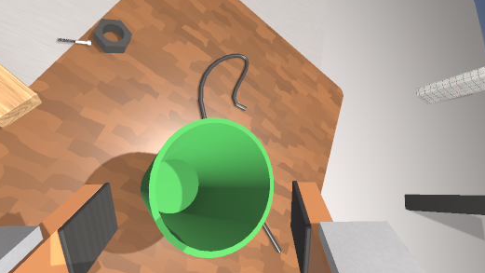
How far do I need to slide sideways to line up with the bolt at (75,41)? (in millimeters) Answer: left by 131 millimeters
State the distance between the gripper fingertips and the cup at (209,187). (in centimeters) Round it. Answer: 14 centimeters
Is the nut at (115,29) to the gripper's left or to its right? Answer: left
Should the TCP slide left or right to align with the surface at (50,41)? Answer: left
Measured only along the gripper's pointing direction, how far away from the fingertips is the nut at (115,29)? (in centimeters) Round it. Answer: 17 centimeters
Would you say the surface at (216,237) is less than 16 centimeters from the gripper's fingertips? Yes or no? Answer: yes
